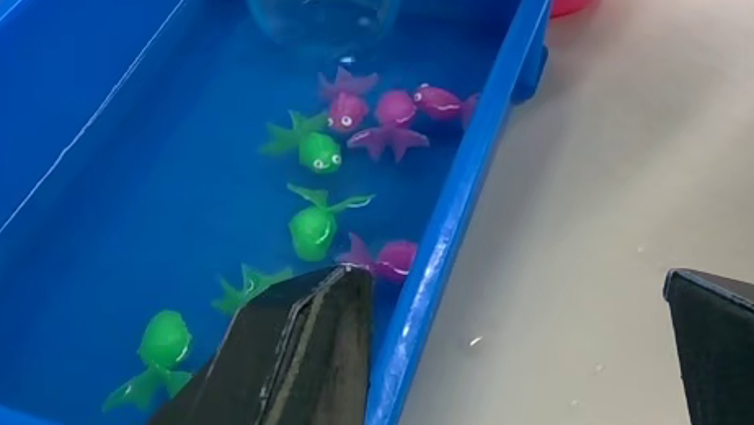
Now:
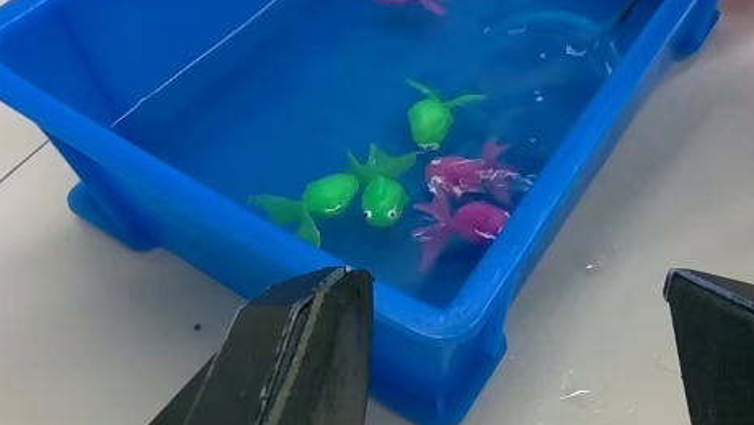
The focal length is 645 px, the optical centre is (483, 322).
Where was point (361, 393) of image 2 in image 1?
on the gripper
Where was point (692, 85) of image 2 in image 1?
[536, 128]
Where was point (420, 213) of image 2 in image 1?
hidden
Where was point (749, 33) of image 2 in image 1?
[579, 62]
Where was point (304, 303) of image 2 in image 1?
on the gripper
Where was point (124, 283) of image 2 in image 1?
out of view
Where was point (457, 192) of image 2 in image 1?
hidden
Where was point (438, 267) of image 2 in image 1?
hidden
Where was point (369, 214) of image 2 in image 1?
hidden
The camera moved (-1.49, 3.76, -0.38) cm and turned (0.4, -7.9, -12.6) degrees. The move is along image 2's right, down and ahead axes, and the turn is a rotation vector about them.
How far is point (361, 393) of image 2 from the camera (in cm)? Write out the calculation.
Match in image 1: it moves with the camera, so can't triangulate
Estimated depth ~ 8.6 cm
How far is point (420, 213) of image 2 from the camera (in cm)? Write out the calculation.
Match in image 1: hidden, so can't triangulate
Estimated depth ~ 24.7 cm
